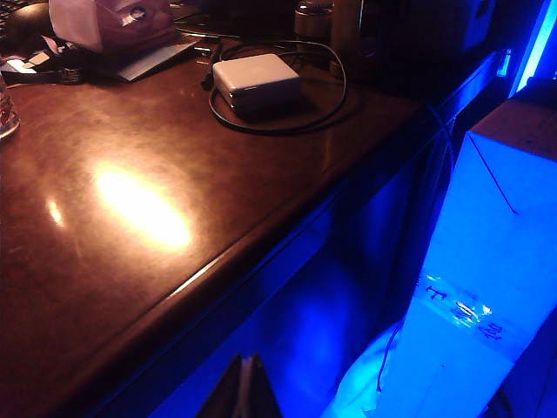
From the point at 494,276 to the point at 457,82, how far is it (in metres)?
0.252

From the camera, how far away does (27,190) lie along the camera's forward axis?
320 mm

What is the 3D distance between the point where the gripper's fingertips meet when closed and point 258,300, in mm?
191

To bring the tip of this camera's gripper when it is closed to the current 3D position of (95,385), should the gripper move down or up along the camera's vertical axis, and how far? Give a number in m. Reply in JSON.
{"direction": "down", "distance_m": 0.052}

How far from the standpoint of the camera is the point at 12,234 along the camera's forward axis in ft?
0.917

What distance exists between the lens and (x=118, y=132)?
0.392 meters

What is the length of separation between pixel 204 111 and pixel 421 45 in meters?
0.294

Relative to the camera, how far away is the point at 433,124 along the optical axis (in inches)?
17.79

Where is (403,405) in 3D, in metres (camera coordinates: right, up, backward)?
(0.170, -0.280, -0.564)

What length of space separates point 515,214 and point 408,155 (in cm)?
13.0

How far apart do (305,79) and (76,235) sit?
325 millimetres

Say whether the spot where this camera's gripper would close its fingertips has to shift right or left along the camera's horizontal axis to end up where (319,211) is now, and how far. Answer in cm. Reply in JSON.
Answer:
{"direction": "right", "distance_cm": 3.8}

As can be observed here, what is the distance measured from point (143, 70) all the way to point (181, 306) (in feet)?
1.239

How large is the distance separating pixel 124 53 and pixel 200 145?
259mm

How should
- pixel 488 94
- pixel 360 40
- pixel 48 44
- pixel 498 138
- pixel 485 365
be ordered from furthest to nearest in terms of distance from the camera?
pixel 488 94 → pixel 48 44 → pixel 360 40 → pixel 485 365 → pixel 498 138

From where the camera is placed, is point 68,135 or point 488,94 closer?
point 68,135

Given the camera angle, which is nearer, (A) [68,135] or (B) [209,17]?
(A) [68,135]

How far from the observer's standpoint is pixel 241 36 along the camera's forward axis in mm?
627

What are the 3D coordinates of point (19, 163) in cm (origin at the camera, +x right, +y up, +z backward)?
(-23.3, 3.9, -35.0)

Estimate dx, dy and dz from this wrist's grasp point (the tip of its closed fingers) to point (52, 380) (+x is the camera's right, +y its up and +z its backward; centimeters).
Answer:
(-10.6, -4.9, -10.1)

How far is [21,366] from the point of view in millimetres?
203

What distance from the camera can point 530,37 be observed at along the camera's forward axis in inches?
23.49

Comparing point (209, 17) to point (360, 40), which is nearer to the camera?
point (360, 40)

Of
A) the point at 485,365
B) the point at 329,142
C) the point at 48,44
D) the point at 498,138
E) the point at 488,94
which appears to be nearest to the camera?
the point at 498,138

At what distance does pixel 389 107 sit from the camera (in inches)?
16.87

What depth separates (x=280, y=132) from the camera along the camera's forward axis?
387mm

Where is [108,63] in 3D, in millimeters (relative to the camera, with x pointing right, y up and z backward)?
(-228, 188, -519)
